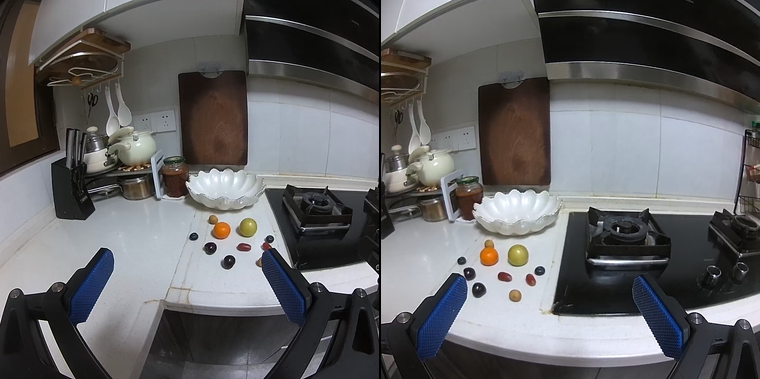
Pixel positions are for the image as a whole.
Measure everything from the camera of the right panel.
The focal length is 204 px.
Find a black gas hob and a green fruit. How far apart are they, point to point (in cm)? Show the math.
Black gas hob: pixel (662, 250), depth ≈ 40.7 cm
Green fruit: pixel (518, 255), depth ≈ 43.7 cm
Gap across the image ≈ 32.3 cm
Depth gap = 43.7 - 40.7 = 3.0 cm
Distance = √(gap across the image² + depth gap²) = √(32.3² + 3.0²) = 32.4 cm
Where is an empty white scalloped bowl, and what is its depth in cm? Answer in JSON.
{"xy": [518, 211], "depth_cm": 72.5}
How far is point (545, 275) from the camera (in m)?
0.416
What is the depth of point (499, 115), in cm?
65.0
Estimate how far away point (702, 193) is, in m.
0.661
